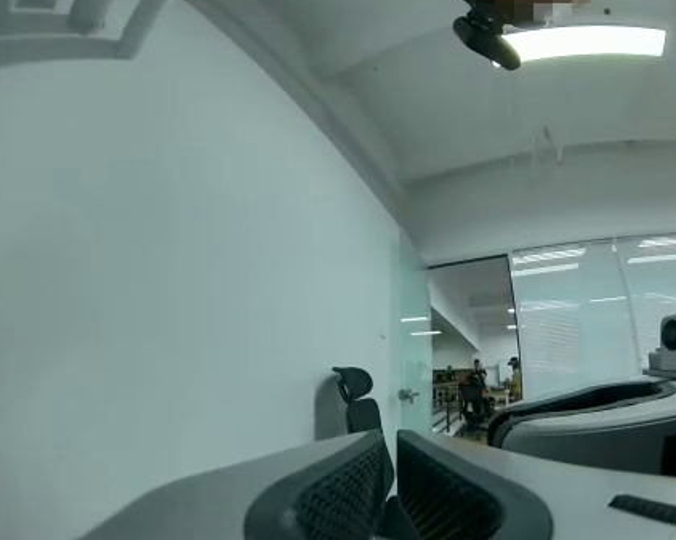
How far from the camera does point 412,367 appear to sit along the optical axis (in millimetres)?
1747

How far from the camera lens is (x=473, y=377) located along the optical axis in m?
3.114

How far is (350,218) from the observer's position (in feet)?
4.952

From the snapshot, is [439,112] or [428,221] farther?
[428,221]

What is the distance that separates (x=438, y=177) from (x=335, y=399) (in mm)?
2351

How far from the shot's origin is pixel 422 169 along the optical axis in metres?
2.306

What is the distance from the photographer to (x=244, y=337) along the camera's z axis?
0.820 meters

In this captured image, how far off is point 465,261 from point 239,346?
81.60 inches

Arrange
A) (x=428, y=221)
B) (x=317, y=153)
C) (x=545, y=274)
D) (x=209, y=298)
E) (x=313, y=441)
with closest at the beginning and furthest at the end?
(x=209, y=298)
(x=313, y=441)
(x=317, y=153)
(x=545, y=274)
(x=428, y=221)

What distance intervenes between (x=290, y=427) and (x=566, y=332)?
222.5 cm

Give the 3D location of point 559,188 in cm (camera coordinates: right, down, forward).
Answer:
(196.0, -87.1, 166.4)

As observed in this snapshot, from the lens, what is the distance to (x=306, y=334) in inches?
41.42

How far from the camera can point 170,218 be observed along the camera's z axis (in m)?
0.712

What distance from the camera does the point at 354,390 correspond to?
102.2 cm

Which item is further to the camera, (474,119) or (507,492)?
(474,119)

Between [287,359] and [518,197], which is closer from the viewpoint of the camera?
[287,359]

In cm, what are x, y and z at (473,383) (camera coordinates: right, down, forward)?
(207.3, 172.9, 306.6)

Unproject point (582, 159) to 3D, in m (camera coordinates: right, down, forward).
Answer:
(2.196, -1.206, 1.556)

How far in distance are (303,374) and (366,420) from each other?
0.357 meters

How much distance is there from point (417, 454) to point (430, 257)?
7.937ft

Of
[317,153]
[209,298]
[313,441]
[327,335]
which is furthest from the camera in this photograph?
[317,153]

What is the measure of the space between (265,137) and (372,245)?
0.932 metres

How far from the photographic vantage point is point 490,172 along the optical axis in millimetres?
2078
